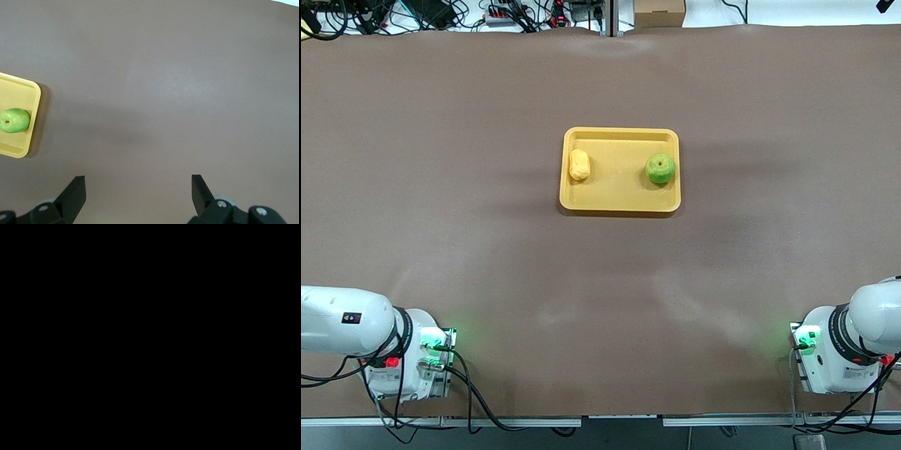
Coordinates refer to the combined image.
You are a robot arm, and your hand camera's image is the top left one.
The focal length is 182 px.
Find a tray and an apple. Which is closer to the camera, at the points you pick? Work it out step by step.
Tray: pixel (31, 100), depth ~ 60.4 cm
Apple: pixel (15, 120), depth ~ 54.4 cm
Depths: 54.4 < 60.4
Closer to the camera: apple
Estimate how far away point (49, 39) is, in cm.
58.9
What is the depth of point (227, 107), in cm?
60.2
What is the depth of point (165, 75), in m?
0.596
